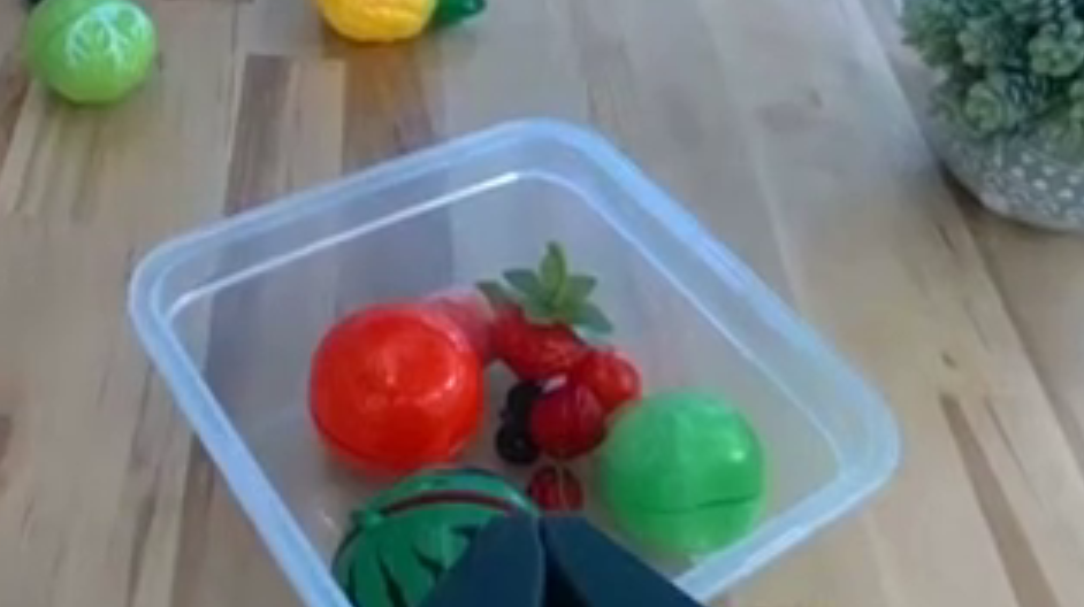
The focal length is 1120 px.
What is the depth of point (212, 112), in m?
0.507
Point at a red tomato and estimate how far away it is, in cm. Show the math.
Position in the image: (395, 391)
Opposite edges: (308, 389), (481, 389)
Apparent size = 481 - 308 = 173 px
True size ≈ 5.5 cm
Distance from the camera = focal length × true size / apparent size = 1120 × 5.5 / 173 = 35.6 cm
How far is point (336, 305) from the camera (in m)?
0.419
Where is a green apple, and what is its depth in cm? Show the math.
Position in the image: (692, 467)
Opposite edges: (605, 513), (756, 437)
Apparent size = √((756 - 605)² + (513 - 437)²) = 169 px
True size ≈ 5.3 cm
Distance from the camera = focal length × true size / apparent size = 1120 × 5.3 / 169 = 35.1 cm
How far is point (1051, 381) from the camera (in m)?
0.450
